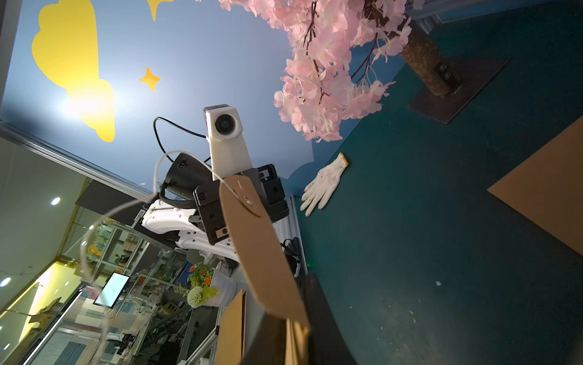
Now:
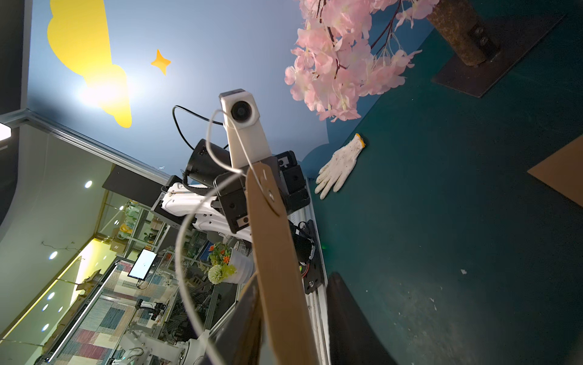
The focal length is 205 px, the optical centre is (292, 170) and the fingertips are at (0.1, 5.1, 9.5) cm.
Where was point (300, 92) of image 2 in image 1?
[288, 114]
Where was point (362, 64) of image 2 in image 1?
[343, 92]
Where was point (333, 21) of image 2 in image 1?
[318, 55]
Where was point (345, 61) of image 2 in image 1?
[328, 89]
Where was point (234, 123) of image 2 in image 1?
[218, 135]
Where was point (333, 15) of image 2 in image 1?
[317, 49]
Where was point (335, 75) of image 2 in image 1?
[320, 100]
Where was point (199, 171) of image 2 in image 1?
[177, 184]
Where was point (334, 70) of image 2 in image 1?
[319, 96]
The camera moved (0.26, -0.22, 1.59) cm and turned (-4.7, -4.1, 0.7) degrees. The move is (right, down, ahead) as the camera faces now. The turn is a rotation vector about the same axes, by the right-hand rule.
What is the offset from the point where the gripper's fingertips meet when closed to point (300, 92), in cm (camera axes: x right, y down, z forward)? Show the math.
In image 1: (288, 114)
Lens distortion: small
With the camera's turn undone = (288, 114) rotated by (4.7, 4.1, -0.7) degrees = (302, 95)
Shift in y = 95 - 92 = 3 px, too small to triangulate
Estimated depth ≈ 29.3 cm
Right of the camera ≈ 1.2 cm
Down from the camera ≈ -10.4 cm
Offset = (right, down, depth) - fingertips = (1.2, -10.4, 29.3) - (0.1, 5.1, 9.5) = (1.1, -15.5, 19.8) cm
Between the fingers? no
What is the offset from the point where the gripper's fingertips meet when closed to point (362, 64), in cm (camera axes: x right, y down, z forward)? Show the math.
In image 1: (343, 92)
Lens distortion: small
With the camera's turn undone = (343, 92) rotated by (4.7, 4.1, -0.7) degrees = (360, 69)
Shift in y = 69 - 64 = 5 px, too small to triangulate
Estimated depth ≈ 26.8 cm
Right of the camera ≈ 9.2 cm
Down from the camera ≈ -12.9 cm
Offset = (right, down, depth) - fingertips = (9.2, -12.9, 26.8) - (0.1, 5.1, 9.5) = (9.1, -18.0, 17.3) cm
Between the fingers? no
